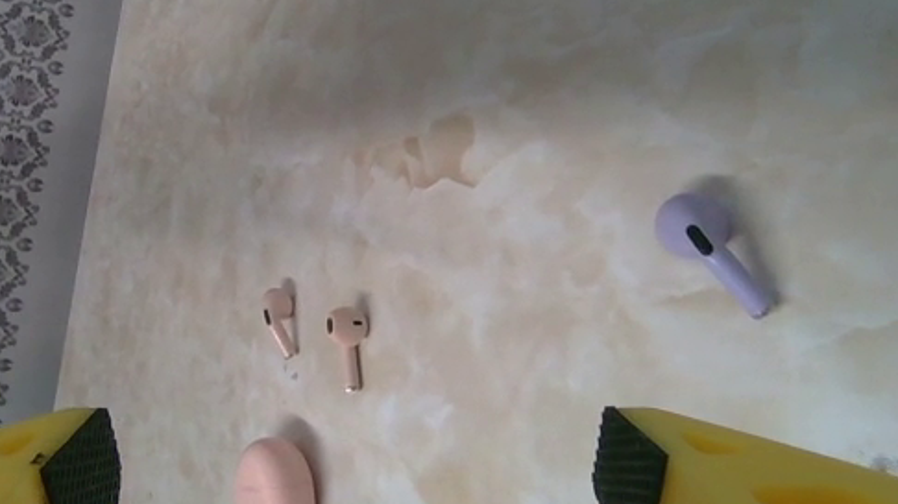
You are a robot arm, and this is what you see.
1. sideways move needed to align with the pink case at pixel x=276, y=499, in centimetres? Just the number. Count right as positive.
-3.1
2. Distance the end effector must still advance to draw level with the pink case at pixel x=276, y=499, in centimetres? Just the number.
13.2
